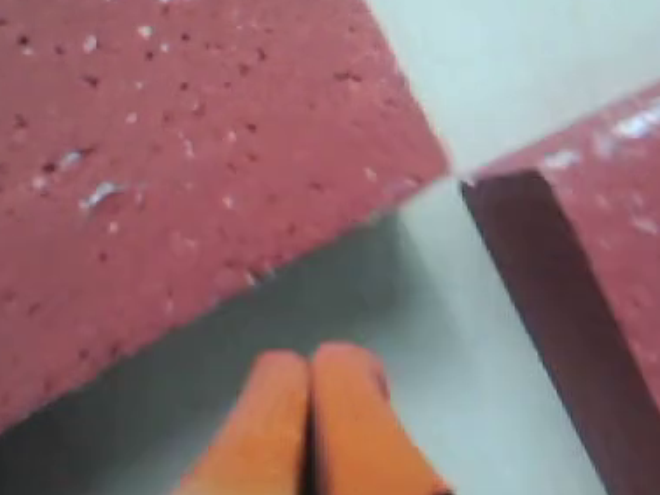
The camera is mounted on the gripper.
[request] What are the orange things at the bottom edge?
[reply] They are the tips of the gripper's fingers.
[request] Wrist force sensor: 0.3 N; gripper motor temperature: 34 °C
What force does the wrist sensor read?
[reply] The wrist force sensor reads 0.3 N.
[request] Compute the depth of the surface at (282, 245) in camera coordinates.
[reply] 14.3 centimeters
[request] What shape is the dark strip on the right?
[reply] It is a long, narrow rectangle.
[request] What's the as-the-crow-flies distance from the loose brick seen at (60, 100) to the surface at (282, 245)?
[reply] 4.3 centimeters
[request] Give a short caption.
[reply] Gripper near red, pitted blocks
